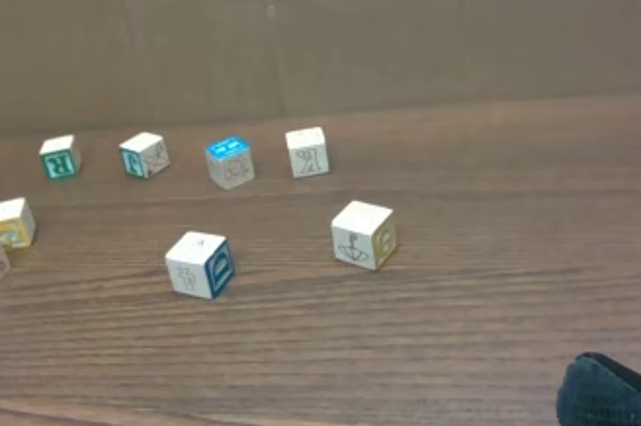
Question: Looking at this frame, how far are the fingertips from the white cube at (366, 233)?
Answer: 30.8 centimeters

